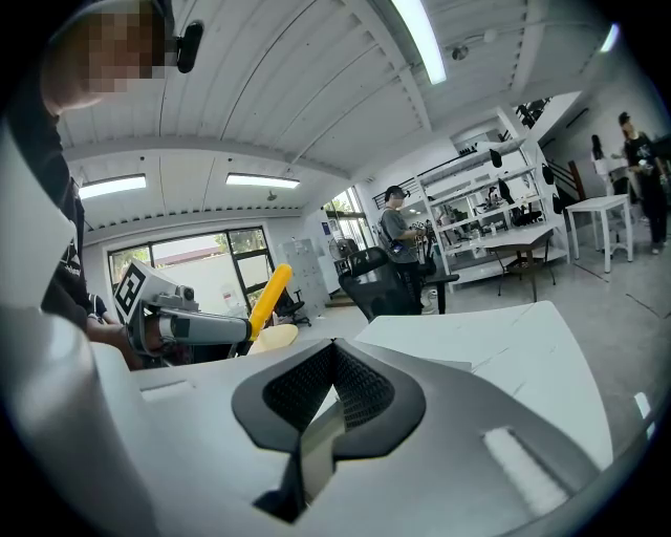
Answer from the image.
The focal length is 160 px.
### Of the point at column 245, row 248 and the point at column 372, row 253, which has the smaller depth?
the point at column 372, row 253

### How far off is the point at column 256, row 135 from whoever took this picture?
about 156 cm

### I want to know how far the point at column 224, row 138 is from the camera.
about 137 cm

